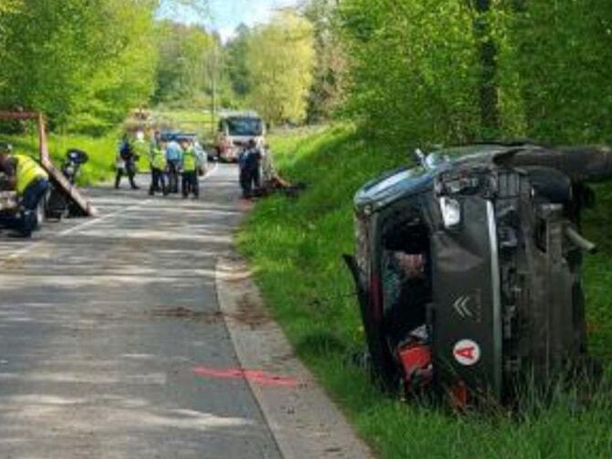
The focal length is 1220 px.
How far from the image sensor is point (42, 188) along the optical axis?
22062 millimetres

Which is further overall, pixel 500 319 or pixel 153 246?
pixel 153 246

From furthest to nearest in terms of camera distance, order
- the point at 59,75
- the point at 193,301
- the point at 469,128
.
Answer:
the point at 59,75 > the point at 469,128 > the point at 193,301

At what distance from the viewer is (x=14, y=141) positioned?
3893cm

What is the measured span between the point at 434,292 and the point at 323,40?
39.9 m

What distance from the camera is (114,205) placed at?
31.3 meters

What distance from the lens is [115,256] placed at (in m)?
18.2

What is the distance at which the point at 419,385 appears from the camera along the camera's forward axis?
295 inches

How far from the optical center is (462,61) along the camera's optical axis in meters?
16.6

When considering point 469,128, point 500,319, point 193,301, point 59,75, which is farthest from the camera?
point 59,75

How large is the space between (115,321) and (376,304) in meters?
4.60

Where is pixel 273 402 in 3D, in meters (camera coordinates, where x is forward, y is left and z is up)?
(8.31, 0.22, -1.18)

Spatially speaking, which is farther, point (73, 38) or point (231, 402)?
point (73, 38)

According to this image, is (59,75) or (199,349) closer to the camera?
(199,349)

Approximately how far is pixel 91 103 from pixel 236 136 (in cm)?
1725

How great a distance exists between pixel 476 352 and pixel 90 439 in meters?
2.27

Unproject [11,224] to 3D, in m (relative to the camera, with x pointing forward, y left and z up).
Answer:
(22.31, 5.35, 0.08)

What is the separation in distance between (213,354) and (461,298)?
371cm

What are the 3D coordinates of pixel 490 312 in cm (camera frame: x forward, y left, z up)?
(686, -104, -47)

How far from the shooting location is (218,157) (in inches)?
2676

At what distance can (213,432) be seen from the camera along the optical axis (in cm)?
731

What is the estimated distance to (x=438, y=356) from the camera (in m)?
7.06

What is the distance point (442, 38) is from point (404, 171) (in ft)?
28.6
